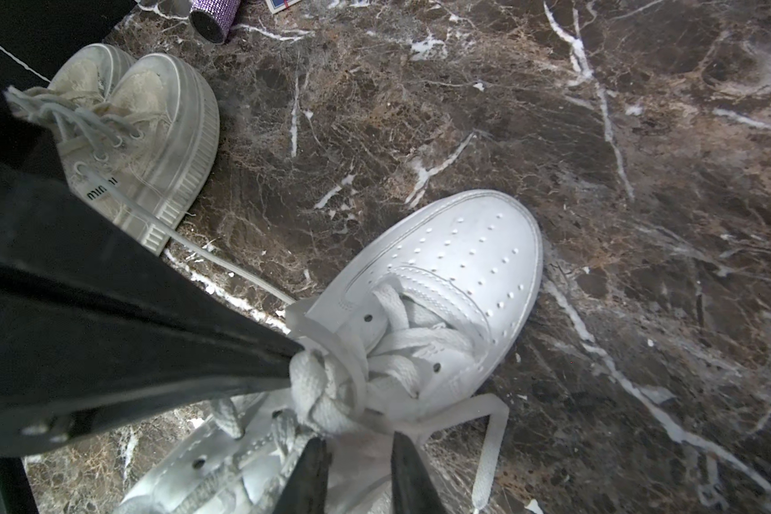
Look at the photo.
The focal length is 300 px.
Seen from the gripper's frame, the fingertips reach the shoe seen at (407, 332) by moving 0.8 in right, 0.6 in up and 1.5 in forward.
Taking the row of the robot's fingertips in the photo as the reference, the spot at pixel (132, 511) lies below it.
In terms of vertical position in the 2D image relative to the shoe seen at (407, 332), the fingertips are further down.
